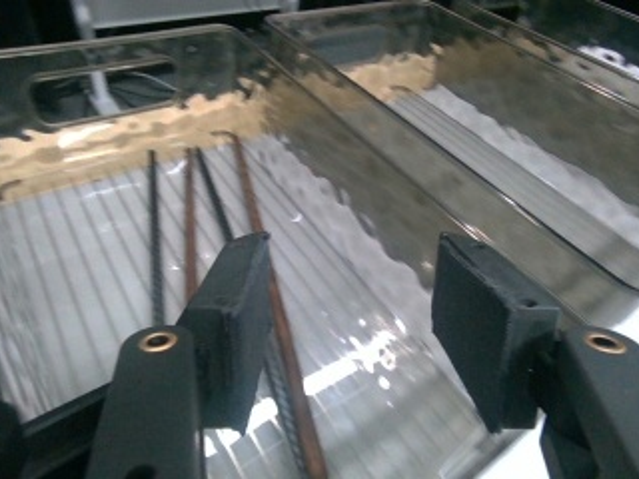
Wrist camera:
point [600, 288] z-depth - 159 mm
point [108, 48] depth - 232 mm
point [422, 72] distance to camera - 395 mm
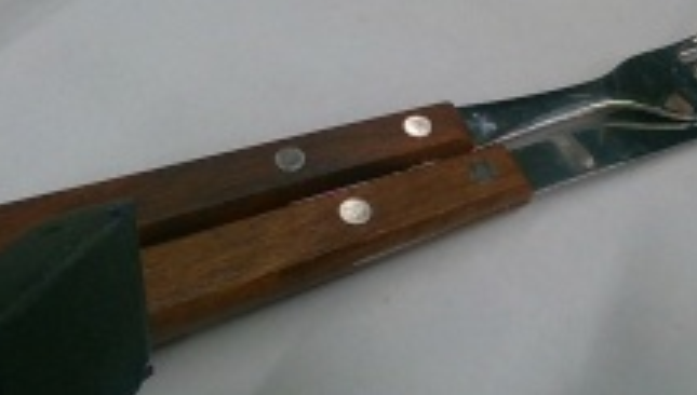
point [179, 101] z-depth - 159 mm
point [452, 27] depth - 177 mm
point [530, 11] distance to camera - 182 mm
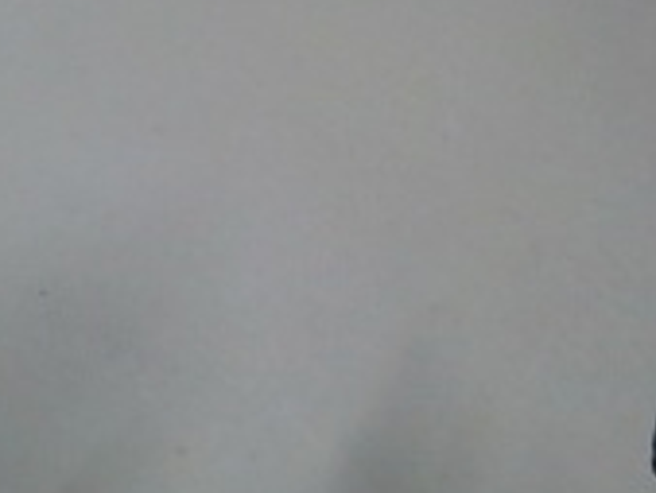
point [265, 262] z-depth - 170 mm
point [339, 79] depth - 214 mm
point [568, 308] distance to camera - 184 mm
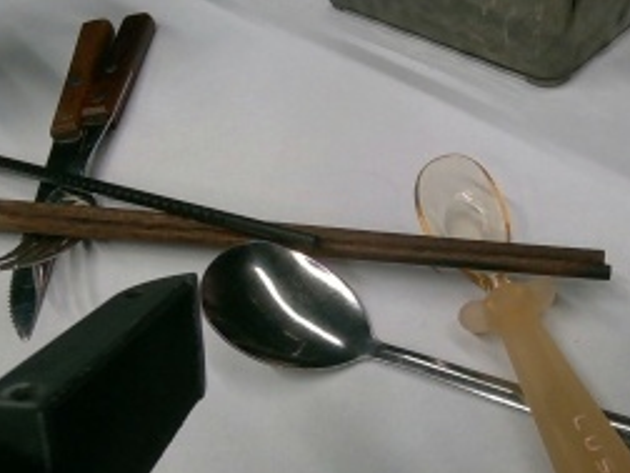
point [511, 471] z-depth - 120 mm
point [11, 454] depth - 57 mm
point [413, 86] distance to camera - 232 mm
